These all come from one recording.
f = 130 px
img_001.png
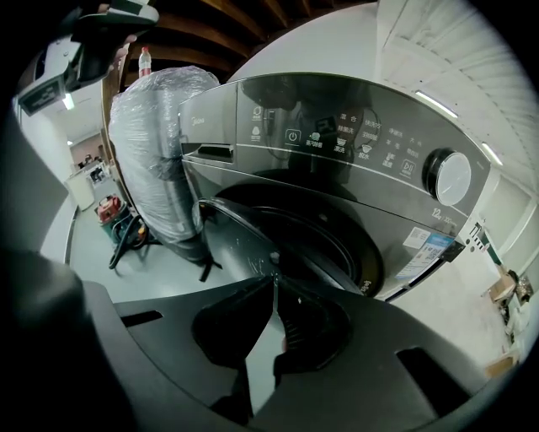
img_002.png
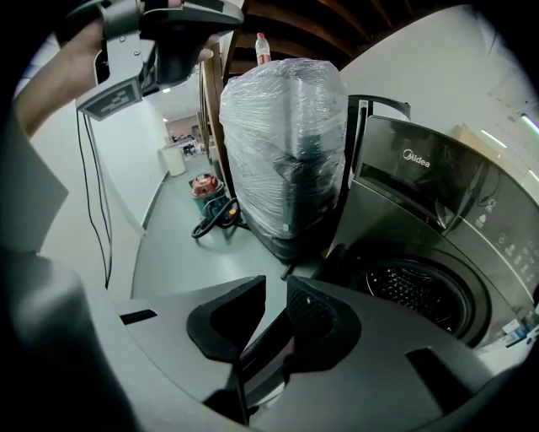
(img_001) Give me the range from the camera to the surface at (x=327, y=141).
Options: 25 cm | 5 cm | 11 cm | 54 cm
11 cm
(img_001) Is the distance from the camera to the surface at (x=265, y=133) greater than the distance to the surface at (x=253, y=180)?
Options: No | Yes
No
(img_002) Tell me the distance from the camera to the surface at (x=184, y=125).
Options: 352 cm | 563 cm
352 cm
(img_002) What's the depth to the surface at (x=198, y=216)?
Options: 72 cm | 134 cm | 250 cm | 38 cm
134 cm
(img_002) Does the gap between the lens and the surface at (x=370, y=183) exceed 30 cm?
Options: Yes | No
No
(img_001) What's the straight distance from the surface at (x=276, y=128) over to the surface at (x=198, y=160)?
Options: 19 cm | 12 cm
19 cm
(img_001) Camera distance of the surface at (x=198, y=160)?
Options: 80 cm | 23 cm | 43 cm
23 cm
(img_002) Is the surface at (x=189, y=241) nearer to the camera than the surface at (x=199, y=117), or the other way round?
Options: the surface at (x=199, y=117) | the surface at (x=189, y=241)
the surface at (x=189, y=241)
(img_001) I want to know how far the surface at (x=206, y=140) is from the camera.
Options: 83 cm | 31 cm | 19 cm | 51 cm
19 cm
